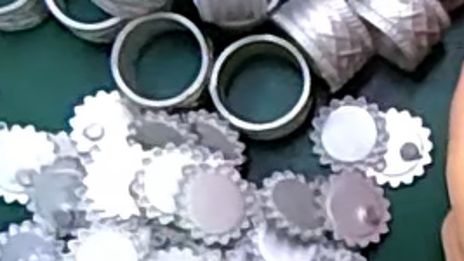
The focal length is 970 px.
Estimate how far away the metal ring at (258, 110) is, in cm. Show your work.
Opposite edges: (260, 33), (260, 141)
Actual span ~ 3.0 cm
Apparent span = 141 - 33 = 108 px
Distance = focal length * actual span / apparent span = 970 * 3.0 / 108 = 26.9 cm
